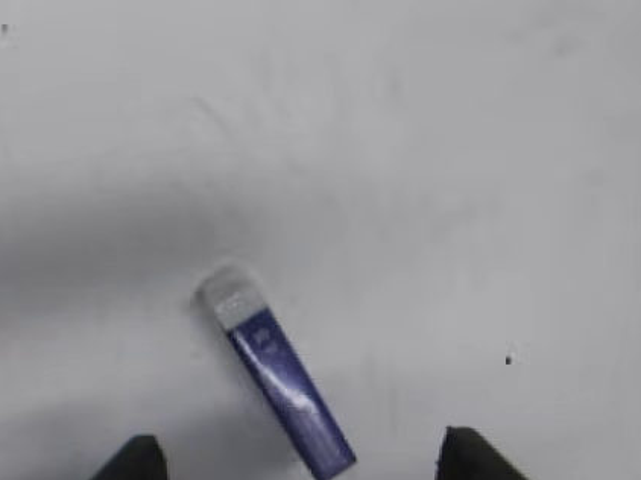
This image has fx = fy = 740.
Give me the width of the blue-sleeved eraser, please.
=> 11 millimetres
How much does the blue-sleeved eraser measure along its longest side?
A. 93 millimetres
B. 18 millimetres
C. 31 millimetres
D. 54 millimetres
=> D
